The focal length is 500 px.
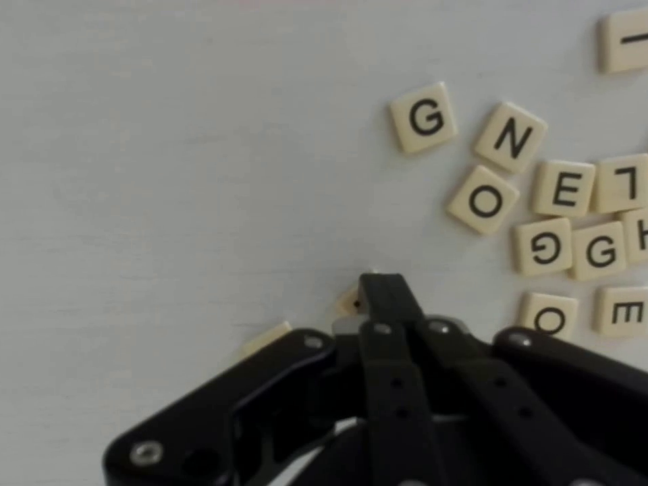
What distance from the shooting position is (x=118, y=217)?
164 millimetres

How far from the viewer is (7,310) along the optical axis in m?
0.166

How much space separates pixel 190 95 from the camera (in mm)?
158

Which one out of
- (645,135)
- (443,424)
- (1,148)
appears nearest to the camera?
(443,424)

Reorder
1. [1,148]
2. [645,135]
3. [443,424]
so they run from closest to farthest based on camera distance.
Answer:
1. [443,424]
2. [1,148]
3. [645,135]

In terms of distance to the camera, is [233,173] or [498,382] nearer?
[498,382]

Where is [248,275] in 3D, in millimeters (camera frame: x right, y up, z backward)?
(-27, -12, -173)

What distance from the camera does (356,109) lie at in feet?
0.543

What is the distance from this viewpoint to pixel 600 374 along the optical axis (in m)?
0.110

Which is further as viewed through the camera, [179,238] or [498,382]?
[179,238]

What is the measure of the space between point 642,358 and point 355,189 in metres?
0.131

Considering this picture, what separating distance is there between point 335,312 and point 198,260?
52mm

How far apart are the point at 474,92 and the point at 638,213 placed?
73 millimetres

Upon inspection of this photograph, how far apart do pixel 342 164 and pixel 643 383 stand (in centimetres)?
10.3

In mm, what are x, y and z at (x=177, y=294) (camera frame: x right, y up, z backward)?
(-52, -18, -171)

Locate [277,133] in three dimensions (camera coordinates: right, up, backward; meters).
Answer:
(-0.016, 0.036, -0.164)

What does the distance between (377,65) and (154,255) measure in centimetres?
9.8

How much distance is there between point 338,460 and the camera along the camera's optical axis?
0.284ft

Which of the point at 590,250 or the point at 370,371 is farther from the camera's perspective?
the point at 590,250

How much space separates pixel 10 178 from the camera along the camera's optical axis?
0.157 meters

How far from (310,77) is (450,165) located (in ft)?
0.184

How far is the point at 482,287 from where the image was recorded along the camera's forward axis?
0.184 meters

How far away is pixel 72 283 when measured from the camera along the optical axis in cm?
16.6
